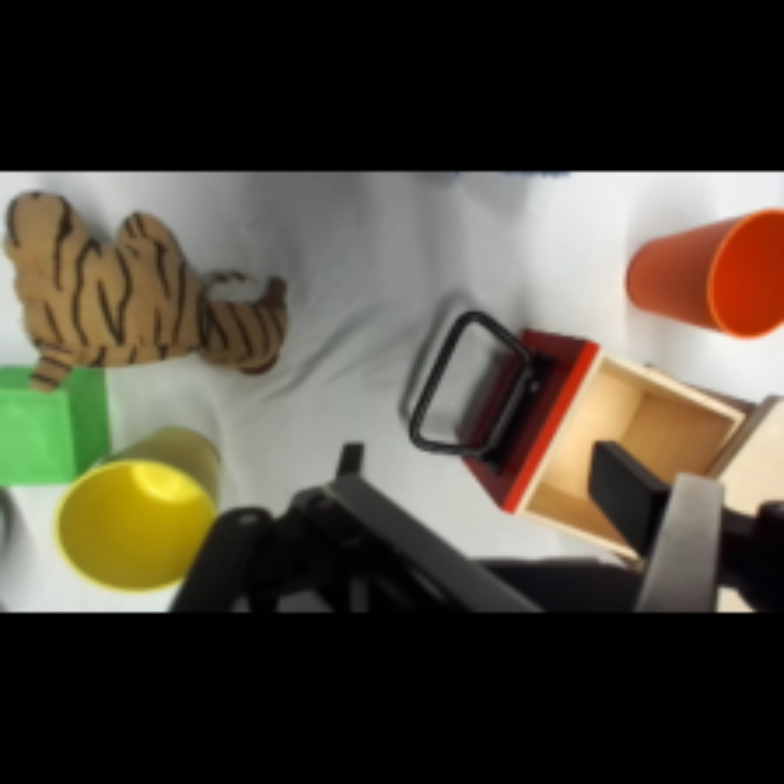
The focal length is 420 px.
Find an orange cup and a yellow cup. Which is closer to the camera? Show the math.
Orange cup: pixel (729, 274), depth ≈ 31.6 cm
Yellow cup: pixel (138, 523), depth ≈ 27.5 cm
Compare the depths: 27.5 < 31.6
Closer: yellow cup
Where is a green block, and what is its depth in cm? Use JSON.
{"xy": [43, 439], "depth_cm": 23.2}
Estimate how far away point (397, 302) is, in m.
0.305
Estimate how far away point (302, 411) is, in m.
0.309
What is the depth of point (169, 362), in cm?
28.1
